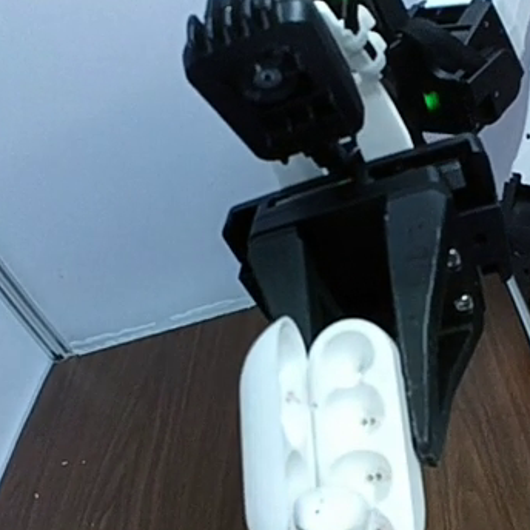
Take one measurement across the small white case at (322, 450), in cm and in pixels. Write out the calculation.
Real size ≈ 4.0 cm
Edge pixels: (243, 459), (411, 442)
Apparent size = √((411 - 243)² + (459 - 442)²) = 169 px
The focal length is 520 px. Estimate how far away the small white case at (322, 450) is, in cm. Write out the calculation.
Depth = focal length × real size / apparent size = 520 × 4.0 / 169 = 12.3 cm
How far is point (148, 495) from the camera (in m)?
0.506
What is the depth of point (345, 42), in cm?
13.5
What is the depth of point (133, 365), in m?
0.701
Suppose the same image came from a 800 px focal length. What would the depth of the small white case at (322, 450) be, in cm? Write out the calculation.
Depth = focal length × real size / apparent size = 800 × 4.0 / 169 = 18.9 cm
